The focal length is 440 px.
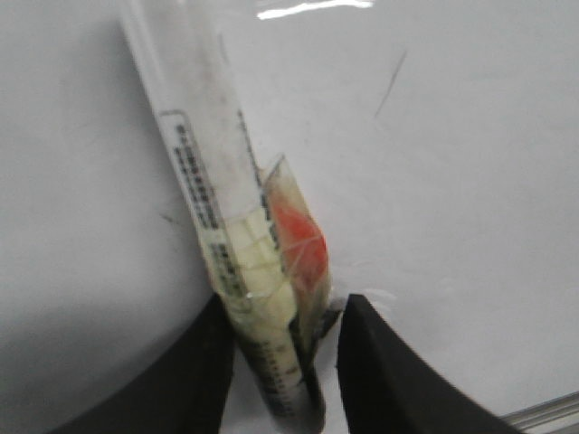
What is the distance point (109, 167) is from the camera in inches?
4.01

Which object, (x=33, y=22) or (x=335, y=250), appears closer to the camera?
(x=33, y=22)

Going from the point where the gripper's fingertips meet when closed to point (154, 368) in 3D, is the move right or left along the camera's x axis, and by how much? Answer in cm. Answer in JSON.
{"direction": "left", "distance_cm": 2.3}

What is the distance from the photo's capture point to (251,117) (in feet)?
0.344

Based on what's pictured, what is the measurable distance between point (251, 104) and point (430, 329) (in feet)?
0.298

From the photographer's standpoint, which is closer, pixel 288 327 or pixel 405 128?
pixel 288 327

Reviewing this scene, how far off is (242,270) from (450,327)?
90 millimetres

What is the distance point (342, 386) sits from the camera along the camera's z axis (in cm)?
10.7

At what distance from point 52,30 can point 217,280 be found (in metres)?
0.060

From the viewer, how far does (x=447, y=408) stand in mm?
69

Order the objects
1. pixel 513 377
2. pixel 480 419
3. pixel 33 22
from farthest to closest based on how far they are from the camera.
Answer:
pixel 513 377
pixel 33 22
pixel 480 419

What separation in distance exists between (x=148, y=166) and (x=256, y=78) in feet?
0.106

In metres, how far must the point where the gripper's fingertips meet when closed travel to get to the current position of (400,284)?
0.038

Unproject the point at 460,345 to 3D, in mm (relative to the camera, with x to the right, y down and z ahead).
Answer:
(56, 48, 147)

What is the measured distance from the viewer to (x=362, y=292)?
0.428ft

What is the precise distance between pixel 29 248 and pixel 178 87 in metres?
0.061

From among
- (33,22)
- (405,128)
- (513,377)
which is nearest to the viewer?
(33,22)

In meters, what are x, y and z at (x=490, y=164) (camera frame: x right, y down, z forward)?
(0.055, -0.010, 0.124)

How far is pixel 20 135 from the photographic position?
9.6 centimetres

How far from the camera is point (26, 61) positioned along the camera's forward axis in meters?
0.091

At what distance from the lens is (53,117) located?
0.314 ft

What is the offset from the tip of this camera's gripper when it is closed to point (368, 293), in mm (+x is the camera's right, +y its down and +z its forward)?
(24, -5, 15)

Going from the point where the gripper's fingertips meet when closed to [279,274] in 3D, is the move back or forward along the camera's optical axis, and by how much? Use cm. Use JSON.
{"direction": "back", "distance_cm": 3.1}

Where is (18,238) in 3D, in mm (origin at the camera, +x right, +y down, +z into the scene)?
(-62, 9, 103)

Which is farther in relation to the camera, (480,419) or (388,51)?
(388,51)

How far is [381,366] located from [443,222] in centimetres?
5.9

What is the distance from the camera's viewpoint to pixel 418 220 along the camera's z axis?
0.125 metres
